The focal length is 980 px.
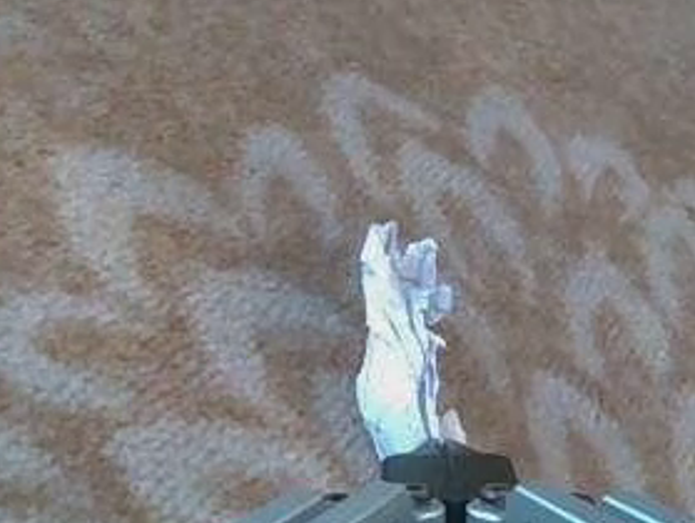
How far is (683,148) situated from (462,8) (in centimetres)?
10.6

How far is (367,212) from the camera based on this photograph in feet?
0.954

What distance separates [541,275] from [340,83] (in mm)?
91

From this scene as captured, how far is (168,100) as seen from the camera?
0.285m

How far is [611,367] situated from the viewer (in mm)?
294

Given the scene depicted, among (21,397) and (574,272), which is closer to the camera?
(21,397)

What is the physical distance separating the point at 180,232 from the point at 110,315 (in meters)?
0.033

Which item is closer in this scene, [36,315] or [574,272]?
[36,315]

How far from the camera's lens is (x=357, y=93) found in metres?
0.322

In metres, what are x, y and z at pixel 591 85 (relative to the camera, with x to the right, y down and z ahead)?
(0.098, -0.071, 0.386)

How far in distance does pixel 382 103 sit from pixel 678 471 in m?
0.149

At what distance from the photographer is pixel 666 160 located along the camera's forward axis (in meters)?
0.375

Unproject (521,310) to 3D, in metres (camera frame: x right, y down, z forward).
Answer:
(0.053, 0.015, 0.293)

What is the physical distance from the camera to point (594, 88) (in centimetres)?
38.5

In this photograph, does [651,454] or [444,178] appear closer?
[651,454]

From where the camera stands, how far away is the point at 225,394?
23.6 cm

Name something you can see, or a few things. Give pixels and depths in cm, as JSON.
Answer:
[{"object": "trash", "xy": [404, 339], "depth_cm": 24.5}]

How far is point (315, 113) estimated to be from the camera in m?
0.307
